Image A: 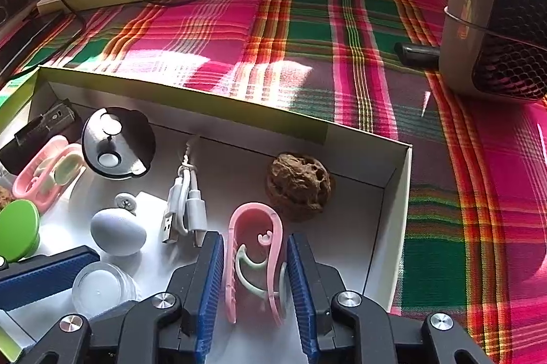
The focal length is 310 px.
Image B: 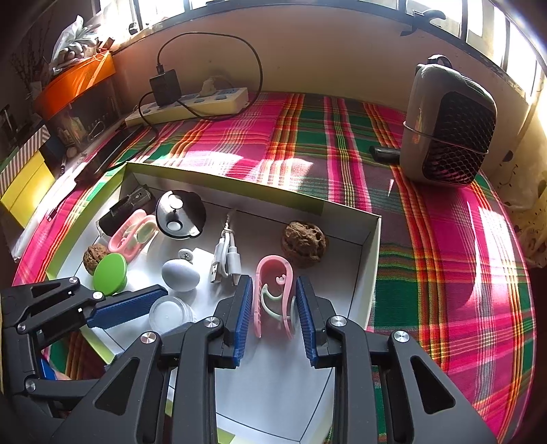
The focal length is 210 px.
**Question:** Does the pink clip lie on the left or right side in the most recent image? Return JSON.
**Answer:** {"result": "left"}

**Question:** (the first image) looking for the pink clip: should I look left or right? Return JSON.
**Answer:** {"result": "left"}

